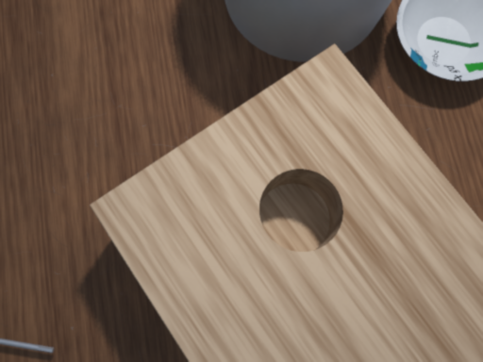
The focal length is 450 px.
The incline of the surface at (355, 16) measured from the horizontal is 88 degrees.
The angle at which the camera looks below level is 77 degrees.
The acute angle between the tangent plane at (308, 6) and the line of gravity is 1 degree.
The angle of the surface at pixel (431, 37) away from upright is 90 degrees.
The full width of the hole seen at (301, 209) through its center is 1.9 inches.
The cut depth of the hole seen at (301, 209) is 1.5 inches.
